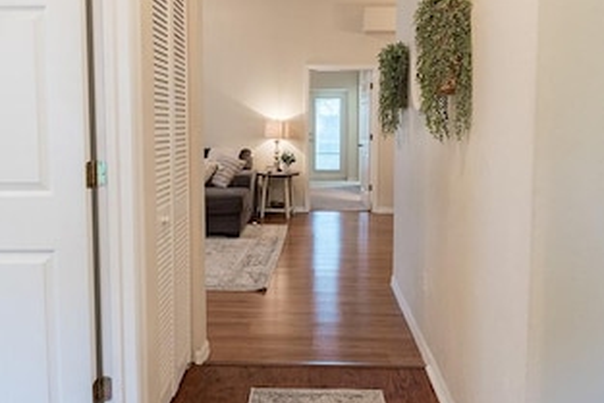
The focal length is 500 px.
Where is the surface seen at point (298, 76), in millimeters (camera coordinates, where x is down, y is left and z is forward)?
(-1854, 54, 7113)

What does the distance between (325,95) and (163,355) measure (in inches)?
384

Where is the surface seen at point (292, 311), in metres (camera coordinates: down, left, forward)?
(0.74, 0.06, 3.50)

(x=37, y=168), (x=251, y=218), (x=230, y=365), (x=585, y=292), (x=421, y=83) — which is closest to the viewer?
(x=585, y=292)

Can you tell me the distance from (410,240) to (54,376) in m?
2.13

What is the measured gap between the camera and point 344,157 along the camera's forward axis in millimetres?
11764

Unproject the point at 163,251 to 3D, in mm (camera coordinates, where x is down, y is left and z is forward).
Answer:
(198, 575, 2100)

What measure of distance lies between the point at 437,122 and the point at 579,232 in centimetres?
85

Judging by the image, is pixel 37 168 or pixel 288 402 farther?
pixel 288 402

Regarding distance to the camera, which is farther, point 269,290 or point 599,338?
point 269,290

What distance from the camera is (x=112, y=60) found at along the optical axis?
162 centimetres

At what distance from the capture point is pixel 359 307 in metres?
3.55

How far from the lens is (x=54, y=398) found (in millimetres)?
1790

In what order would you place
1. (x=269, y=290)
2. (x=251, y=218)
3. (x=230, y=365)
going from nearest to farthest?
(x=230, y=365), (x=269, y=290), (x=251, y=218)

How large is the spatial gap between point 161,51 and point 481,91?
1.26 m

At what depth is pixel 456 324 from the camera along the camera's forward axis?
2.12 m

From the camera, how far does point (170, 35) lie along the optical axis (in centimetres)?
211

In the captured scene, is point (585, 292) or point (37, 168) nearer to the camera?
point (585, 292)

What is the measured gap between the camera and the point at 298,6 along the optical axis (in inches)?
274

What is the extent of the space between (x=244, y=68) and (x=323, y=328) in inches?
194

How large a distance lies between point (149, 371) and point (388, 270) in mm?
2869

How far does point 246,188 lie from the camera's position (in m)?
6.13

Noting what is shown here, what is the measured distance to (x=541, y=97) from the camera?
132cm
